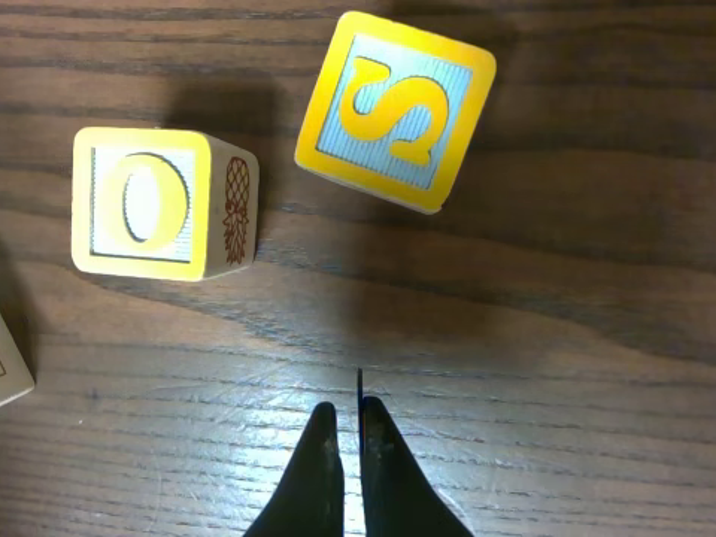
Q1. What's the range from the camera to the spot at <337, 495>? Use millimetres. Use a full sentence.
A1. Seen from the camera, the spot at <337, 495> lies at a depth of 64 mm.

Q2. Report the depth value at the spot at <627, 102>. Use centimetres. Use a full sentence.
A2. Seen from the camera, the spot at <627, 102> lies at a depth of 11.1 cm.

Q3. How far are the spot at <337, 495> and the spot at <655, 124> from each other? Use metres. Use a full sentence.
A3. The actual distance between the spot at <337, 495> and the spot at <655, 124> is close to 0.105 m.

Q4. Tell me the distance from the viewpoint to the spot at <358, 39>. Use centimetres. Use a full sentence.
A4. The distance between the lens and the spot at <358, 39> is 8.7 cm.

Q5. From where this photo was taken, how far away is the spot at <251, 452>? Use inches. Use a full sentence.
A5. The spot at <251, 452> appears at a camera distance of 5.1 in.

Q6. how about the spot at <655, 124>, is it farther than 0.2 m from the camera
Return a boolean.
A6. False

